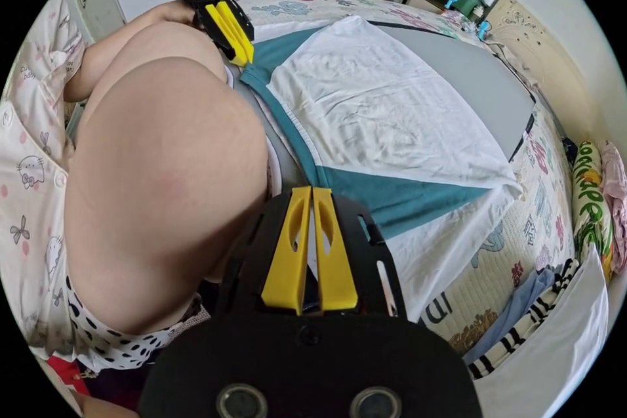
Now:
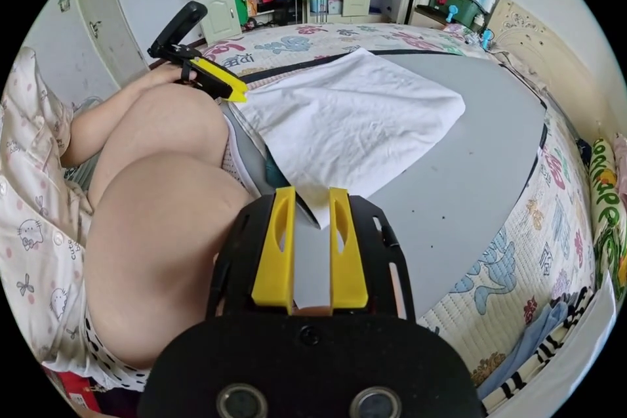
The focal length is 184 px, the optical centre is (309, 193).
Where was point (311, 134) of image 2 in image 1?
[311, 86]
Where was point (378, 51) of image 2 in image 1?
[377, 22]
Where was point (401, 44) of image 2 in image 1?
[399, 20]
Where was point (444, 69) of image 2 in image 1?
[438, 50]
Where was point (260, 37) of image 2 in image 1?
[258, 0]
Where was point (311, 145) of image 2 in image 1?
[311, 95]
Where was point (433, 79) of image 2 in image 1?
[427, 56]
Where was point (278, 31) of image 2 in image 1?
out of view
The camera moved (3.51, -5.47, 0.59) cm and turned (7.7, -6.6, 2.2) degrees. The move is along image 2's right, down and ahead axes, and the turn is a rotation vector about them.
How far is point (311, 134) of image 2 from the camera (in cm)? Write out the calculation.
Same point in image 1: (311, 86)
Lens distortion: too large to triangulate
Depth: about 37.1 cm
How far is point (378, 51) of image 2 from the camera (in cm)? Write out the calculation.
Same point in image 1: (377, 22)
Lens distortion: too large to triangulate
Depth: about 61.5 cm
